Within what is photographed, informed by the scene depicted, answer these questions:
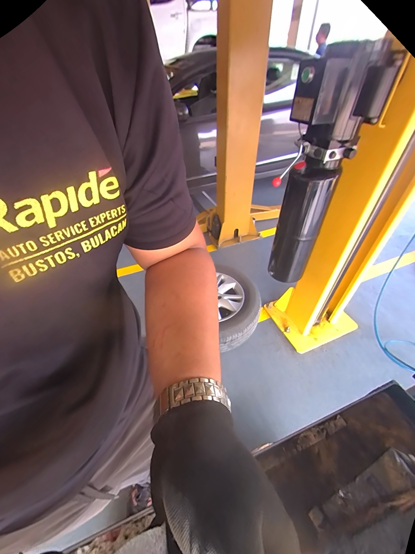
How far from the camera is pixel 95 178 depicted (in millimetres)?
157

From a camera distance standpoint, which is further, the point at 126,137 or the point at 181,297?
the point at 181,297

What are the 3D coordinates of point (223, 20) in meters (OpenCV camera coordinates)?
(0.090, -1.484, 1.270)

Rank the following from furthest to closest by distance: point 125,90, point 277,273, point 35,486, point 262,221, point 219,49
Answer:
point 262,221 > point 219,49 > point 277,273 > point 35,486 > point 125,90

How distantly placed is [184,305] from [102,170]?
145 millimetres

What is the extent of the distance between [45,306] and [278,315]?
1464mm

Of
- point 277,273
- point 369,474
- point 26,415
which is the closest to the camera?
point 26,415

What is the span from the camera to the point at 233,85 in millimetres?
1460

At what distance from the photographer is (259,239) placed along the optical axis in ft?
7.03

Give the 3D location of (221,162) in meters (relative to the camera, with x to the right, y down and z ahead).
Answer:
(0.116, -0.942, 1.800)

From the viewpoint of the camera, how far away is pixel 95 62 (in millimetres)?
133

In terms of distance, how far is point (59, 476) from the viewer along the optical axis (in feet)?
0.89

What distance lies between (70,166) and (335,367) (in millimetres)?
1414

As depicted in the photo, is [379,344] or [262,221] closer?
[379,344]

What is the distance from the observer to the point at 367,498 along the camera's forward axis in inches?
11.85

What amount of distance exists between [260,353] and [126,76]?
4.490 feet

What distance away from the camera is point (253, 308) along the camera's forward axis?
1339 mm

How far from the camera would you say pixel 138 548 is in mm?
119

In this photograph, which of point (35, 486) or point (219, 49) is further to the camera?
point (219, 49)

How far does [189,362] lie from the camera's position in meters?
0.19

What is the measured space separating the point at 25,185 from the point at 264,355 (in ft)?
4.47

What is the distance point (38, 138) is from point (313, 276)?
1541mm

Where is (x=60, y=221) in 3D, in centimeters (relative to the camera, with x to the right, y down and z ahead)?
(-10.1, -3.8, 15.1)
